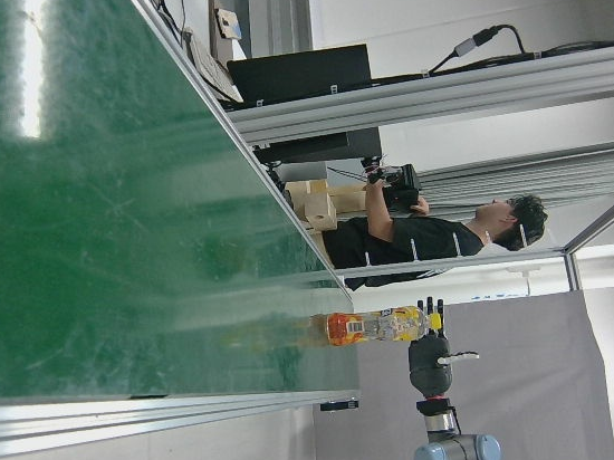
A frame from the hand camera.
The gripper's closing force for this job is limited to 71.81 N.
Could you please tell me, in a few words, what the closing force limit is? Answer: 71.81 N
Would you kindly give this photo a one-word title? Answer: Robotics
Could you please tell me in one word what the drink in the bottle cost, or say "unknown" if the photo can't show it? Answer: Unknown
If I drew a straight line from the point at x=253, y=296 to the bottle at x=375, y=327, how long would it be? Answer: 62.4 centimeters
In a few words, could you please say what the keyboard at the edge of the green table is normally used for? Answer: Typing on a computer
